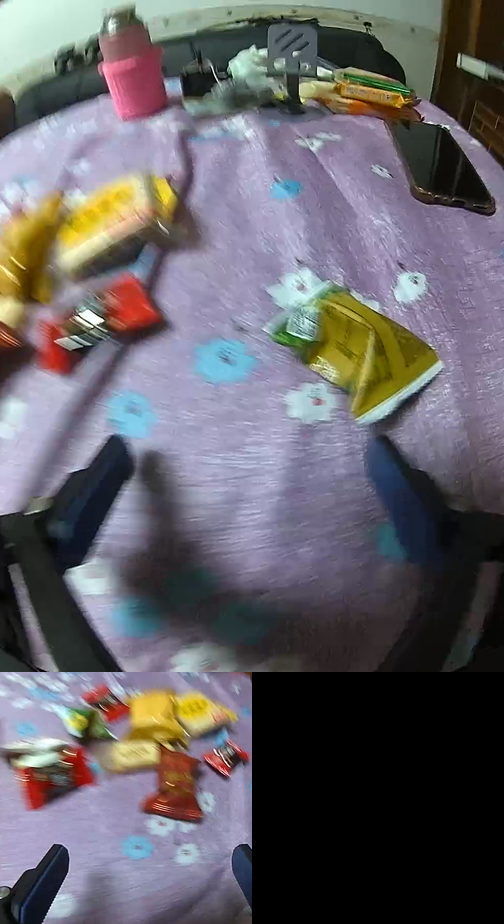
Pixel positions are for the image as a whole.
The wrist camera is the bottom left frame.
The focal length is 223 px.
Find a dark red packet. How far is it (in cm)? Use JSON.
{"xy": [176, 784], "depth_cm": 18.2}
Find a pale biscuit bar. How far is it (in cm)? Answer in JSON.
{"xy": [134, 755], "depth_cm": 21.6}
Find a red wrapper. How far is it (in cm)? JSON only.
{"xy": [53, 776], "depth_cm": 17.1}
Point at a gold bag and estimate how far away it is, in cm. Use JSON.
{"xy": [154, 715], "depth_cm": 22.7}
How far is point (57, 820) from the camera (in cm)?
16.8
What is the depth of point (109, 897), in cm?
13.9
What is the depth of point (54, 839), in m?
0.16
